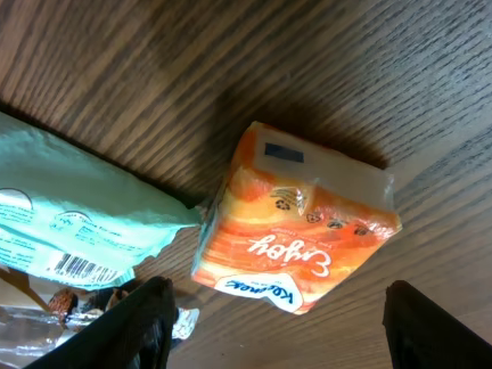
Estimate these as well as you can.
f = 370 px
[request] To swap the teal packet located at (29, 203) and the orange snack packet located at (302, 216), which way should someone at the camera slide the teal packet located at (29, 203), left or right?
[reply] Right.
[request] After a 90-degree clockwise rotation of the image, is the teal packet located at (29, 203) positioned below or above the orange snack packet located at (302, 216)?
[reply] Above.
